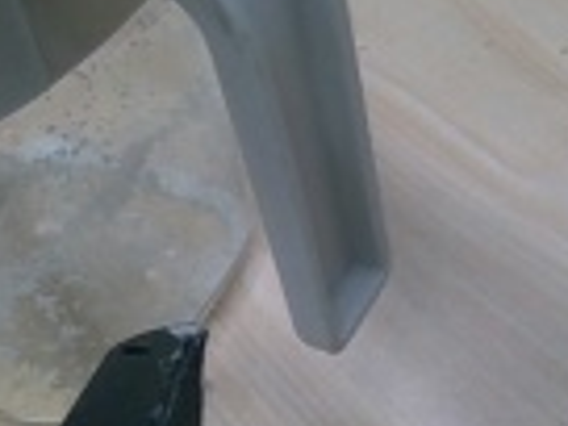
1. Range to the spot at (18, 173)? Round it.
0.13 m
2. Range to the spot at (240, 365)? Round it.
0.17 m
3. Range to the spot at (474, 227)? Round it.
0.19 m
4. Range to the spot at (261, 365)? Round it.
0.17 m
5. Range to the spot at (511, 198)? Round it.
0.20 m
